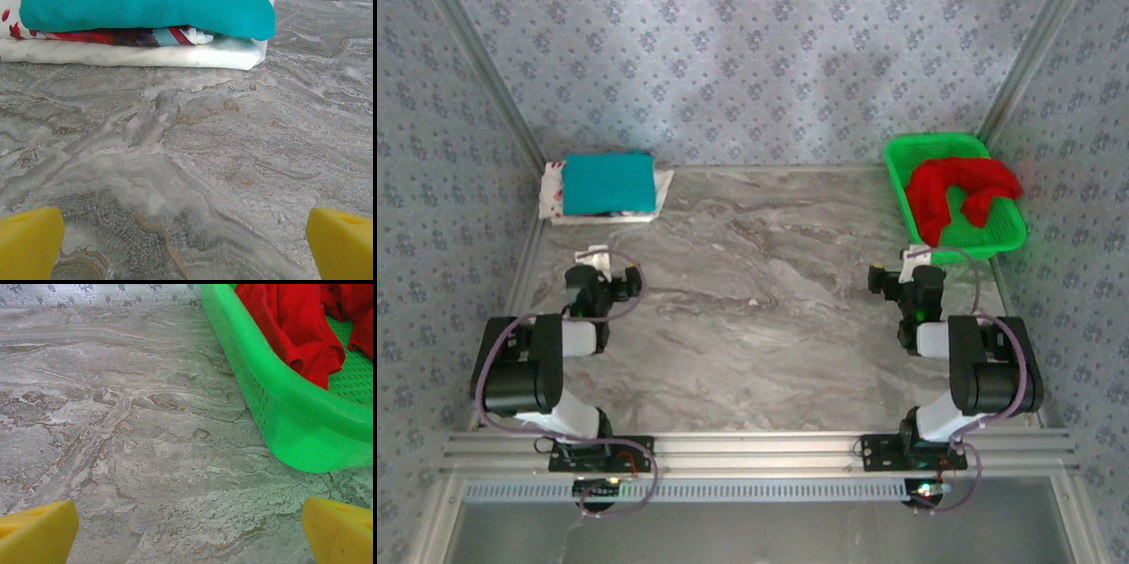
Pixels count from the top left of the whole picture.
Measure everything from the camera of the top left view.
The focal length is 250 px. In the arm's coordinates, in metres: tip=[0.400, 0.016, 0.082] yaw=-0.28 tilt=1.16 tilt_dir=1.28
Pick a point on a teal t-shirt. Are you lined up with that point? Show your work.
Teal t-shirt: at (146, 3)
Where the gripper would land, going straight down: (182, 263)
Gap right in the picture: about -0.032 m
Gap up in the picture: about 0.184 m
Picture right, in the arm's axes = (cos(yaw), sin(yaw)) = (cos(-0.28), sin(-0.28)) = (0.961, -0.276)
Picture up, in the arm's axes = (-sin(yaw), cos(yaw)) = (0.276, 0.961)
Move = gap right * picture right + gap up * picture up = -0.032 * (0.961, -0.276) + 0.184 * (0.276, 0.961) = (0.020, 0.186) m
New position = tip + move = (0.400, 0.016) + (0.020, 0.186) = (0.420, 0.202) m
Length of the move = sqrt(0.020^2 + 0.186^2) = 0.187 m
Lined up (within 0.02 m)? 0.187 >= 0.02, so no
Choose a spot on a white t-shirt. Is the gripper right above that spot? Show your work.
White t-shirt: at (134, 54)
Where the gripper would land, going straight down: (182, 263)
Gap right in the picture: about -0.048 m
Gap up in the picture: about 0.178 m
Picture right, in the arm's axes = (cos(yaw), sin(yaw)) = (cos(-0.28), sin(-0.28)) = (0.961, -0.276)
Picture up, in the arm's axes = (-sin(yaw), cos(yaw)) = (0.276, 0.961)
Move = gap right * picture right + gap up * picture up = -0.048 * (0.961, -0.276) + 0.178 * (0.276, 0.961) = (0.003, 0.184) m
New position = tip + move = (0.400, 0.016) + (0.003, 0.184) = (0.403, 0.200) m
Length of the move = sqrt(0.003^2 + 0.184^2) = 0.184 m
Lined up (within 0.02 m)? 0.184 >= 0.02, so no
